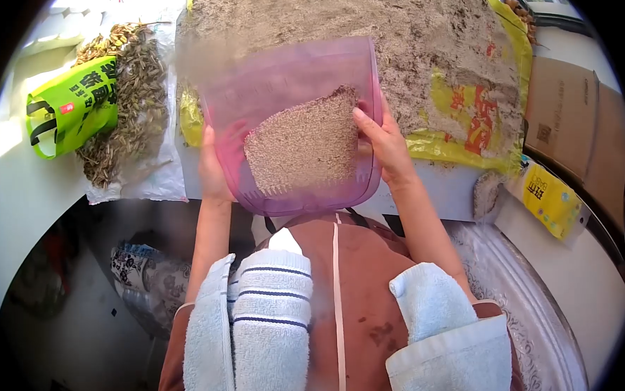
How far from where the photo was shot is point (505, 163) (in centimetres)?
49.7

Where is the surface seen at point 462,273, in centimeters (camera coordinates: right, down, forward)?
(24.0, 11.9, 26.8)

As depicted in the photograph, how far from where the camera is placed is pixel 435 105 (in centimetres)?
44.1

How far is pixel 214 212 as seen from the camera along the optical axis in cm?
30.2

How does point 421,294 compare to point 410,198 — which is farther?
point 410,198

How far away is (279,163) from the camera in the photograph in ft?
1.192

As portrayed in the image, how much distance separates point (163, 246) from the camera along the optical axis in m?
1.118

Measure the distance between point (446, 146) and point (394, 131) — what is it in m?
0.330

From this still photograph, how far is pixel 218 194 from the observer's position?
294mm

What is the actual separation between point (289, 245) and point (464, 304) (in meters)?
0.175

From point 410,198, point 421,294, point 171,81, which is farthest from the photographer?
point 171,81

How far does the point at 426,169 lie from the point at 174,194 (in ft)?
2.233

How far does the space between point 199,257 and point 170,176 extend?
298 millimetres

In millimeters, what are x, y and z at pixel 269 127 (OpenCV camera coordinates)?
(-71, -113, 339)

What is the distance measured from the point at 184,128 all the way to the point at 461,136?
0.688 meters

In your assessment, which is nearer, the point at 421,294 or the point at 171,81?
the point at 421,294

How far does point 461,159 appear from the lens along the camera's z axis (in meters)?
0.496

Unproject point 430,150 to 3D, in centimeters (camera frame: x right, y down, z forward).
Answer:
(29.5, -11.7, 47.9)

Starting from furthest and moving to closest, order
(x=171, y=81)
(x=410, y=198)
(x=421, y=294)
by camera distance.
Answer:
1. (x=171, y=81)
2. (x=410, y=198)
3. (x=421, y=294)

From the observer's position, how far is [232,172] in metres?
0.333

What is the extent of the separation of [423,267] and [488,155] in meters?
0.595

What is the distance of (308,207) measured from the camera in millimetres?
370
